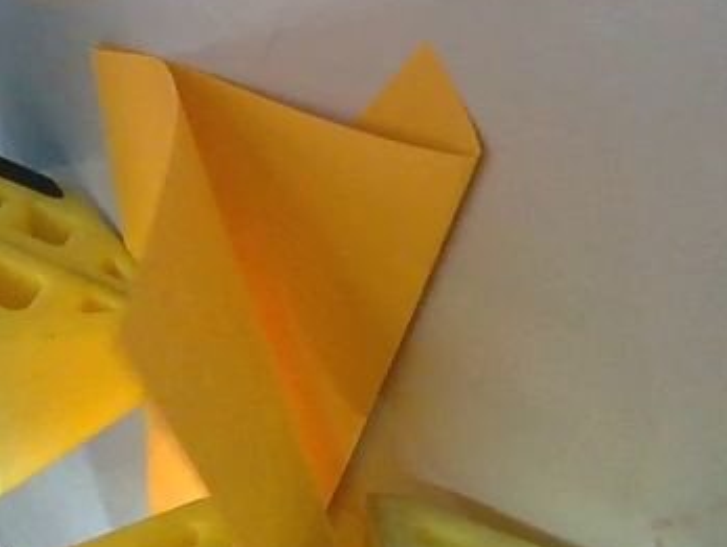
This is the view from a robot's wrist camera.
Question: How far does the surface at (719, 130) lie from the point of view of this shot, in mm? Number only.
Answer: 59

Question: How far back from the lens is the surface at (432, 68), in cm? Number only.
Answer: 7.8

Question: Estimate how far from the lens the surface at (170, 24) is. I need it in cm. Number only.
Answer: 11.5

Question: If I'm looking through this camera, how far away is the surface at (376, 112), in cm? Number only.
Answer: 8.5

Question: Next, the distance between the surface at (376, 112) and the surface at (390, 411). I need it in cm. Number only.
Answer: 3.6

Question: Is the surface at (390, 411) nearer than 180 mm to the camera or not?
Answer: yes

